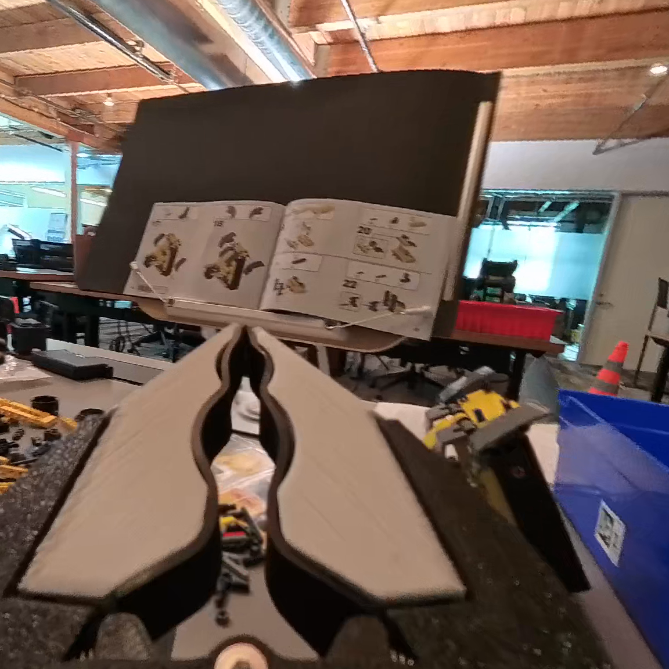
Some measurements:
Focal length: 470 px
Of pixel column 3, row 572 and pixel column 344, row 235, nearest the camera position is pixel column 3, row 572.
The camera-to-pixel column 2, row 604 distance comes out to 0.052 meters.
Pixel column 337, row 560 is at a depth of 0.067 meters.
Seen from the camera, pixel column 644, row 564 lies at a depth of 0.300 meters.
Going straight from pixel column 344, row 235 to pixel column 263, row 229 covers 0.095 meters.
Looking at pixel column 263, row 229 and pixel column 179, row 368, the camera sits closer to pixel column 179, row 368.
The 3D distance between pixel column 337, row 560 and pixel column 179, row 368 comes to 0.060 meters.
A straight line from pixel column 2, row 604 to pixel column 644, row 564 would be 0.346 meters long.
